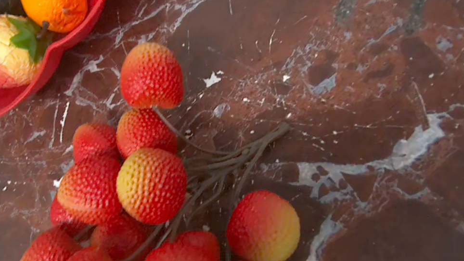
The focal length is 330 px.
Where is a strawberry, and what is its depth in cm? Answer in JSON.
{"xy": [150, 73], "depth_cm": 18.5}
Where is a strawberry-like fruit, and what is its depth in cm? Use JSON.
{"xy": [263, 232], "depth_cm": 16.6}
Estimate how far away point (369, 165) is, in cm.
19.3
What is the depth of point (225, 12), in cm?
24.5
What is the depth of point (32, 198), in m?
0.258
